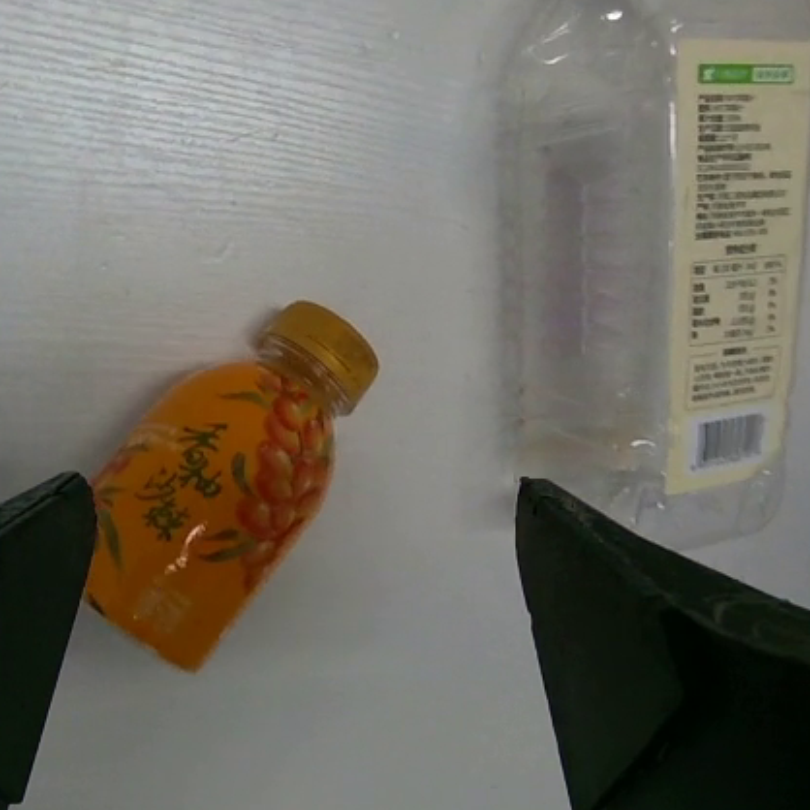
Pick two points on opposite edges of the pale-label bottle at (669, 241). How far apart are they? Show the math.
Actual size ≈ 10.3 cm
Edges: (500, 236), (804, 246)
Apparent size = sqrt((804 - 500)^2 + (246 - 236)^2) = 304 px
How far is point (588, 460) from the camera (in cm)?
26.9
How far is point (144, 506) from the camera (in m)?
0.215
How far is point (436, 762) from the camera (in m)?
0.342
